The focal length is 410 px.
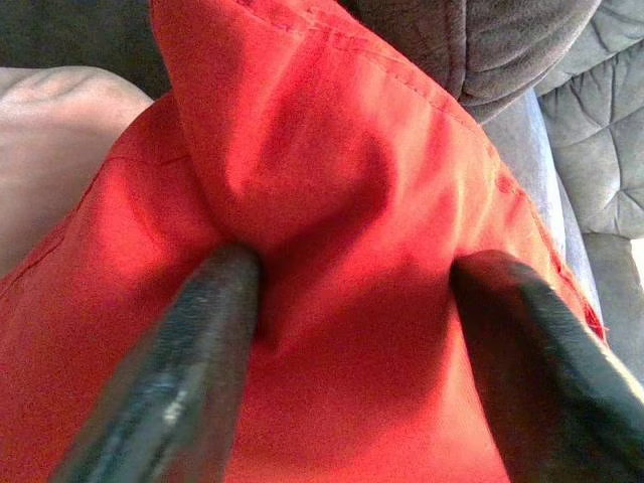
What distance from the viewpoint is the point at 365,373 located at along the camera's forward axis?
0.092 metres

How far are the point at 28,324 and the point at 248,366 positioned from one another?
0.178 feet

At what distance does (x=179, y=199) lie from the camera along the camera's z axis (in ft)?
0.322

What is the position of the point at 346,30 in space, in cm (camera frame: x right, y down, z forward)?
(0.4, -4.4, 8.5)

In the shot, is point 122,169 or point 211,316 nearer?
point 211,316

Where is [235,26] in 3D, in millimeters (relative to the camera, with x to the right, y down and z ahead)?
(-18, -41, 79)

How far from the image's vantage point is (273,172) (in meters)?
0.087

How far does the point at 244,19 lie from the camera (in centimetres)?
7.9

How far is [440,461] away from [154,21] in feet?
0.381

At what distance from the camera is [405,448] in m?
0.094

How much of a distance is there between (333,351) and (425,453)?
3.3cm

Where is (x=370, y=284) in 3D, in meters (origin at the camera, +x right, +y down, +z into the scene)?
(0.010, 0.010, 0.090)

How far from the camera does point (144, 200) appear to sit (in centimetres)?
9.9

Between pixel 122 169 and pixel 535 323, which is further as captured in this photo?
pixel 122 169

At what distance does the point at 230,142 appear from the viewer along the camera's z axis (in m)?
0.084

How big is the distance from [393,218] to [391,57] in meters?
0.035

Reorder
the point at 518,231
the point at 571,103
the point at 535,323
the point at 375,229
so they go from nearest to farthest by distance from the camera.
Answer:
the point at 535,323, the point at 375,229, the point at 518,231, the point at 571,103

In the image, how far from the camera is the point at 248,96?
0.267 feet

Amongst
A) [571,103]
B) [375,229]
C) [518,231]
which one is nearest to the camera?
[375,229]

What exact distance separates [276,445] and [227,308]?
0.039 metres

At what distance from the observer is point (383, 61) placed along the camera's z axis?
0.087 metres

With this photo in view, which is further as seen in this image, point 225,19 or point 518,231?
point 518,231

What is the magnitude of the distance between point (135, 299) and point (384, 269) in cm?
5.7
